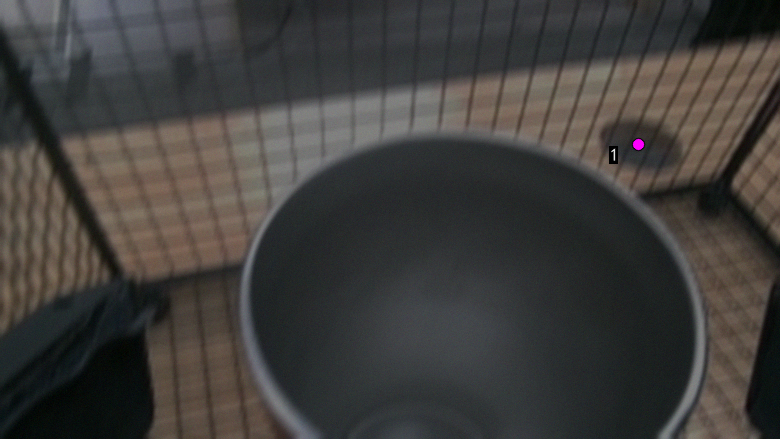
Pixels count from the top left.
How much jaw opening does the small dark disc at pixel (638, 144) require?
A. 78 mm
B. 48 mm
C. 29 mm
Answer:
B
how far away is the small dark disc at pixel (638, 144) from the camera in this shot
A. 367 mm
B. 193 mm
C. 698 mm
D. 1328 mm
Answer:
A
